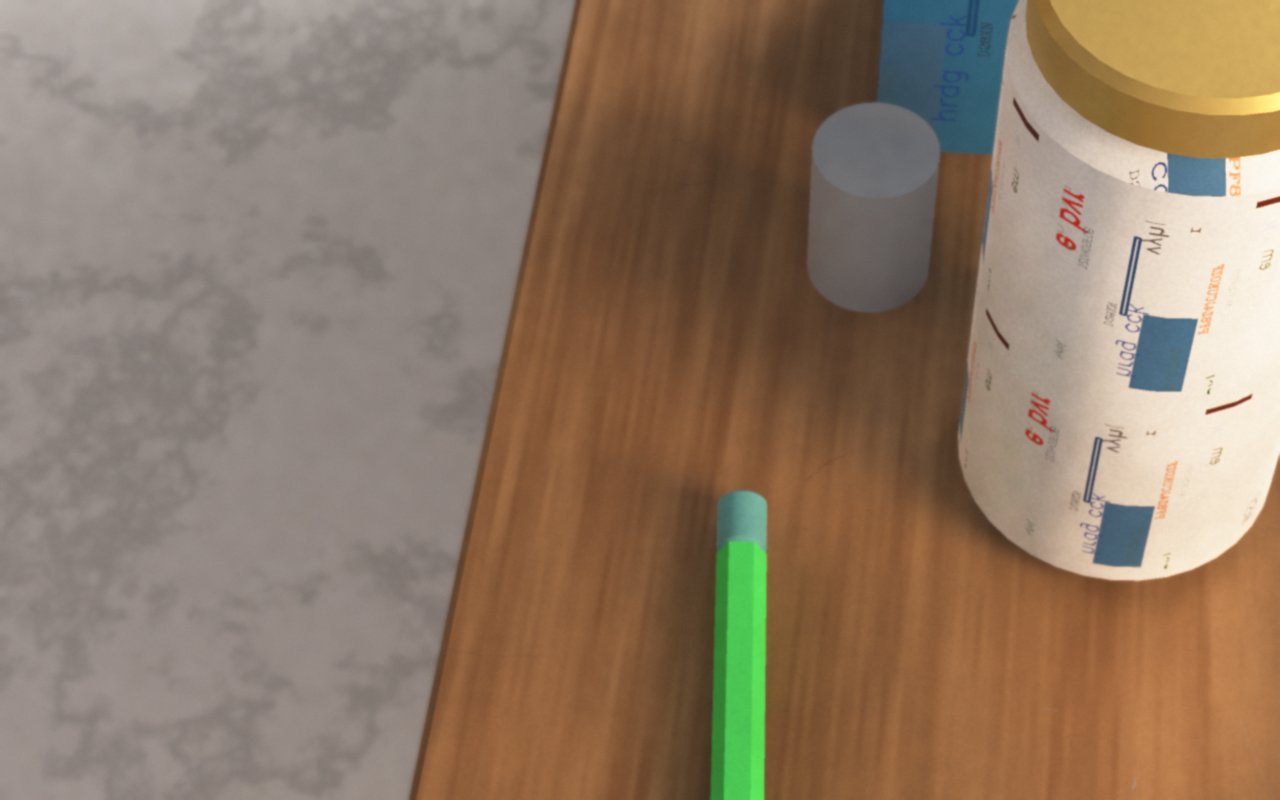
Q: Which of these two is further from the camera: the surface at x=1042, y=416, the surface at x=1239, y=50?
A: My answer is the surface at x=1042, y=416.
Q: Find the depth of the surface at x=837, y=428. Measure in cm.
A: Maybe 60.6 centimeters.
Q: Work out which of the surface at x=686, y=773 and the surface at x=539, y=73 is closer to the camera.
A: The surface at x=686, y=773 is nearer.
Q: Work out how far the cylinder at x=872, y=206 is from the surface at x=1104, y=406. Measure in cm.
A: My estimate is 8.9 centimeters.
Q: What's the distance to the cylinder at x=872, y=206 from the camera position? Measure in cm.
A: That's 59.6 centimeters.
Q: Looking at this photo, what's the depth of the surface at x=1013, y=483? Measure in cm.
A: Estimated at 56.5 centimeters.
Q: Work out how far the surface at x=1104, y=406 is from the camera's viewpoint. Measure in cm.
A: Looks like 52.8 centimeters.
